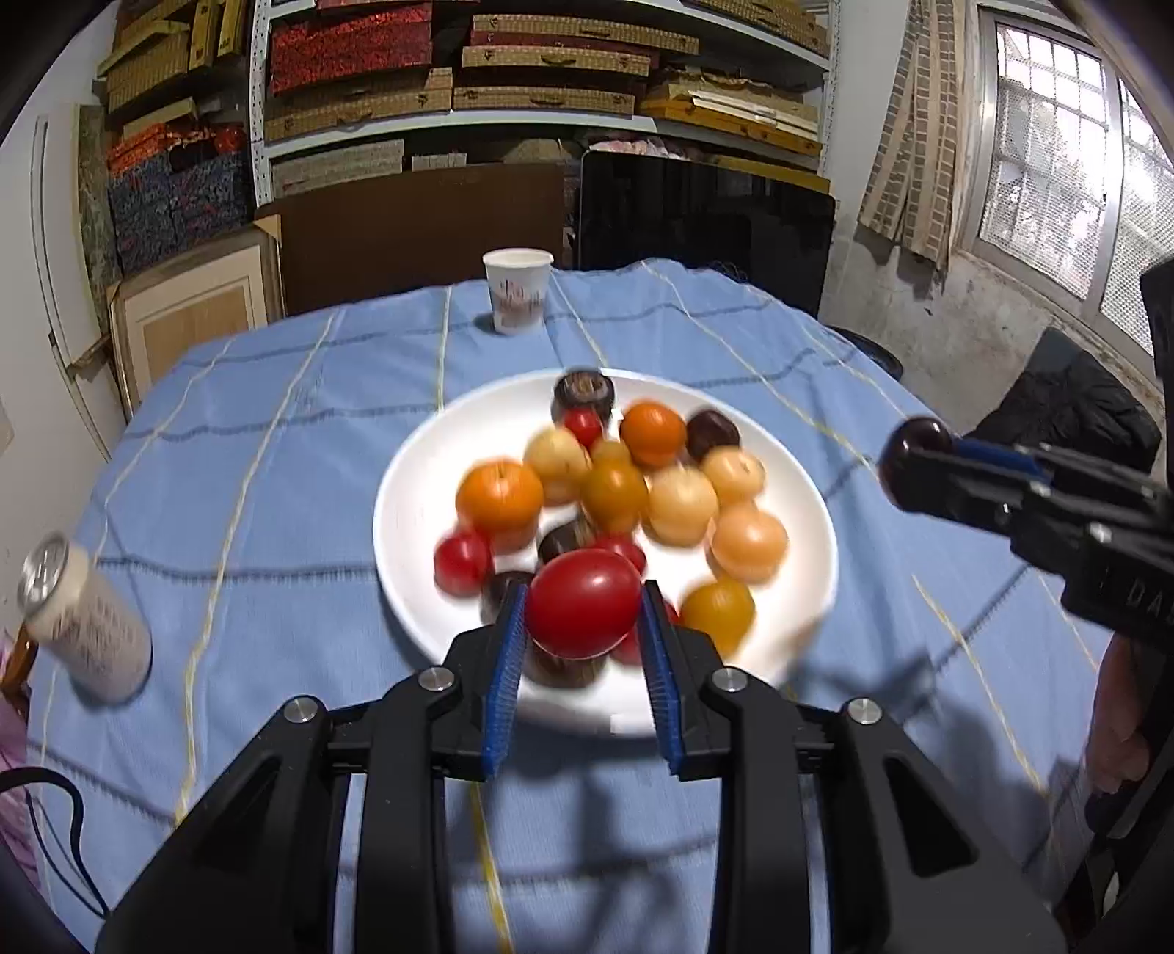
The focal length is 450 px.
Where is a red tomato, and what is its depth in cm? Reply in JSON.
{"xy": [585, 597], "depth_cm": 10.5}
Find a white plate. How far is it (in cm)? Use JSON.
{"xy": [495, 419], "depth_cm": 30.7}
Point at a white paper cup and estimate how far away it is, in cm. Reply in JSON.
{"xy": [519, 273], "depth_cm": 41.2}
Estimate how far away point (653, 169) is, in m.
1.058
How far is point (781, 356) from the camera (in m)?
0.466
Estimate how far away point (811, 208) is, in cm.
126.0
